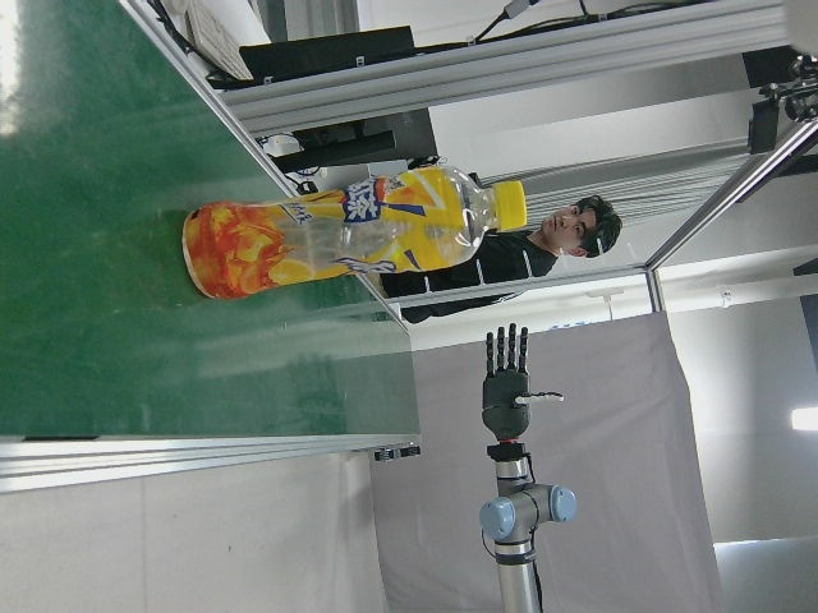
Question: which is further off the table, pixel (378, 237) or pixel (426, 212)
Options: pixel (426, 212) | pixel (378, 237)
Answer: pixel (426, 212)

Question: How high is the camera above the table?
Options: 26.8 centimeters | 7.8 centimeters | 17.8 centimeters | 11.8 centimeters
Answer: 17.8 centimeters

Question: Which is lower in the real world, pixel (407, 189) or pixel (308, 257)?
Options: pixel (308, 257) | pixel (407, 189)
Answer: pixel (308, 257)

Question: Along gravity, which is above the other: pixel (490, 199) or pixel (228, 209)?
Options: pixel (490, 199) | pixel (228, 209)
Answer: pixel (490, 199)

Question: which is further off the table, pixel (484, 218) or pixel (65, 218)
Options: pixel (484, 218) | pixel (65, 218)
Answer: pixel (484, 218)

